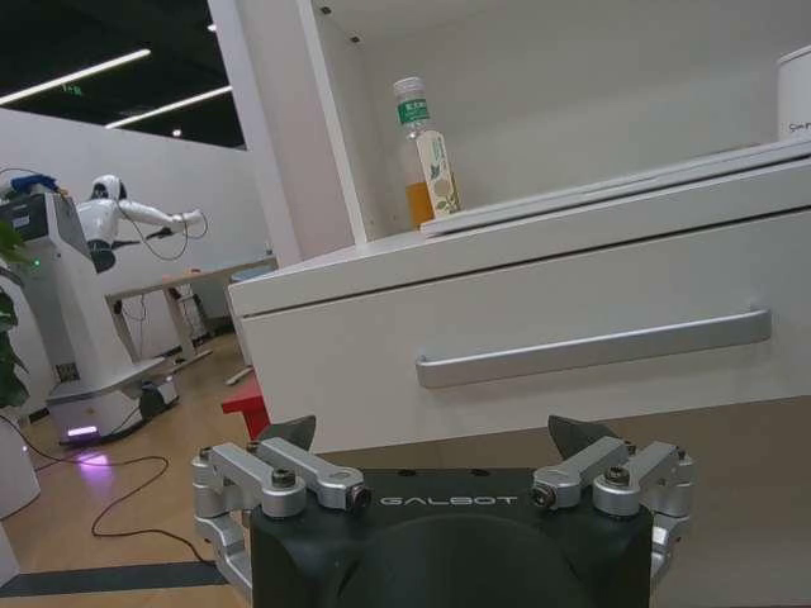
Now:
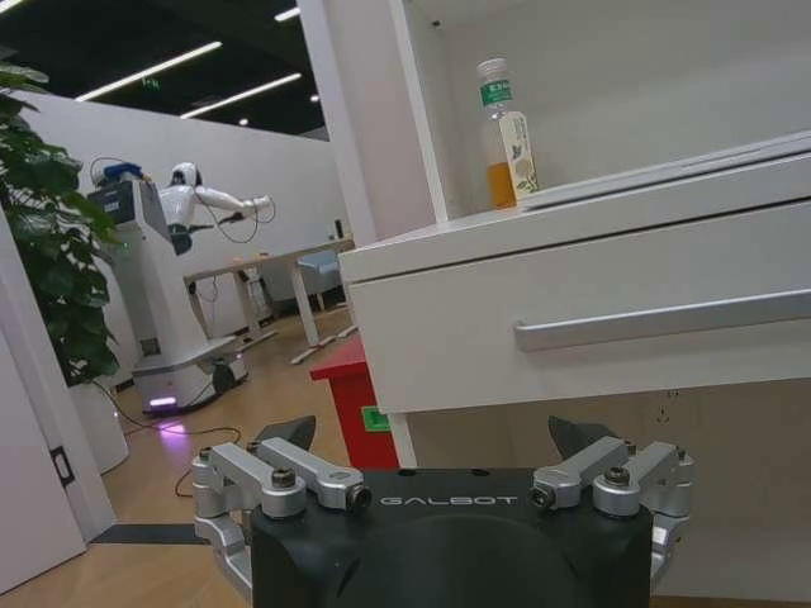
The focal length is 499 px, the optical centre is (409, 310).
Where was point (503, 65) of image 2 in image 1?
[419, 84]
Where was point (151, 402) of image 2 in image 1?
[69, 432]
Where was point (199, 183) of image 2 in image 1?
[123, 196]
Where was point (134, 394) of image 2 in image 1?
[49, 424]
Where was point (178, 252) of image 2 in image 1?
[99, 270]
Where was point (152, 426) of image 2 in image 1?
[68, 459]
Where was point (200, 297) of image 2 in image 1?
[127, 316]
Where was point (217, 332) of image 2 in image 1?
[146, 353]
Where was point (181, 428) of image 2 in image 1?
[103, 460]
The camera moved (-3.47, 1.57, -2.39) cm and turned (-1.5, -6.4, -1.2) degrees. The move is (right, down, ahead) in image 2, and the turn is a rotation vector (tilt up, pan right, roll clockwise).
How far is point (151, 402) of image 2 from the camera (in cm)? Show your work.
In image 1: (69, 432)
Lens distortion: small
Corrected for the turn = (69, 432) rotated by (1.5, 6.4, 1.2) degrees = (145, 405)
Shift in x = 145 - 151 = -6 px, too small to triangulate
Estimated depth ≈ 273.3 cm
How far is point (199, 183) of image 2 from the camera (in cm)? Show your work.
In image 1: (123, 196)
Lens distortion: small
Corrected for the turn = (123, 196) rotated by (1.5, 6.4, 1.2) degrees = (194, 184)
Shift in x = 194 - 199 = -5 px, too small to triangulate
Estimated depth ≈ 313.7 cm
